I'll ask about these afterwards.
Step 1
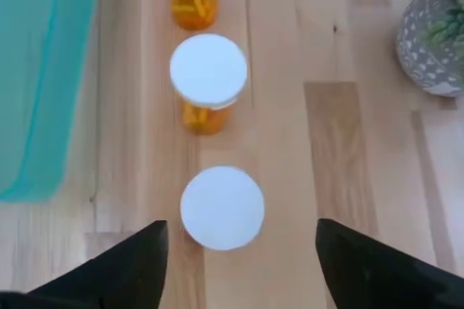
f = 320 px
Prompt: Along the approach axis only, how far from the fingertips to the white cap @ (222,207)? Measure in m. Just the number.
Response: 0.058

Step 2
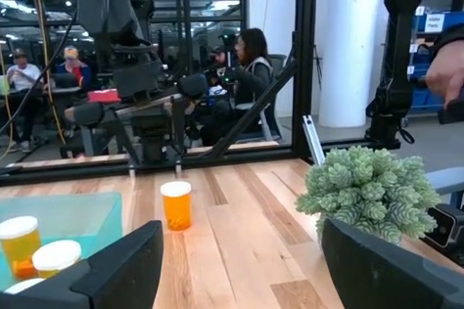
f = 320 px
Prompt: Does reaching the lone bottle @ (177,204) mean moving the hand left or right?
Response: left

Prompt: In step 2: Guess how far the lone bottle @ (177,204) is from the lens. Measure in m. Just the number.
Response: 0.474

